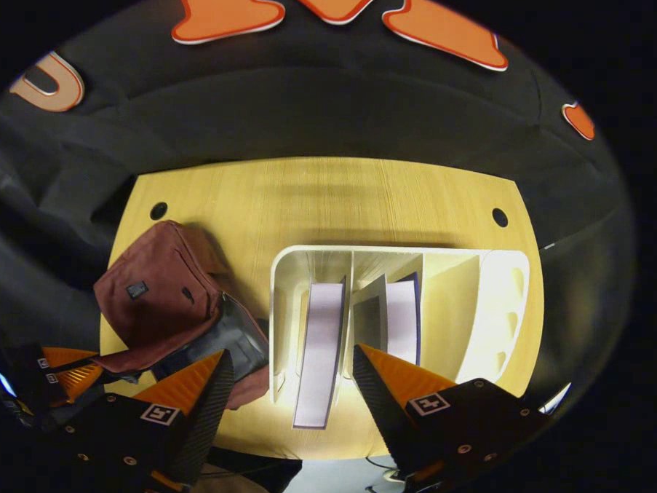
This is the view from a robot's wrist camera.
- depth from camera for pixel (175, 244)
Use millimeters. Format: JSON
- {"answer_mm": 316}
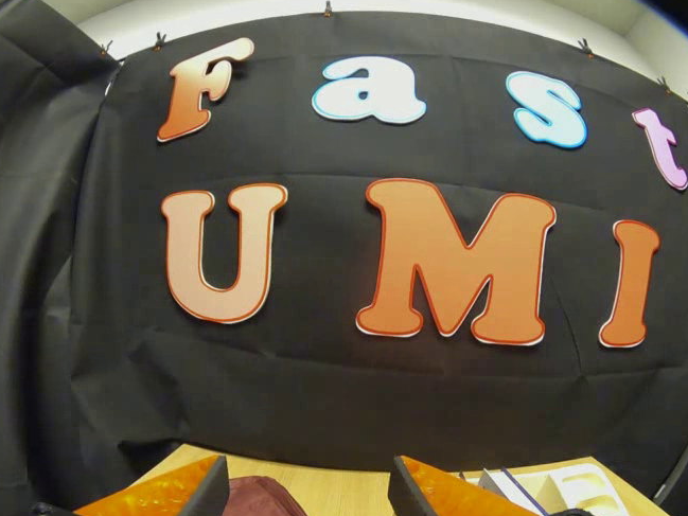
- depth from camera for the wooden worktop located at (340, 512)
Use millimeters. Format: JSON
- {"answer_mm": 448}
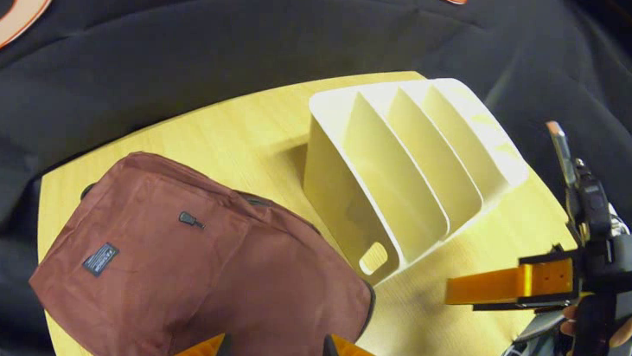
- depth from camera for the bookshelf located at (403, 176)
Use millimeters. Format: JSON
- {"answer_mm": 357}
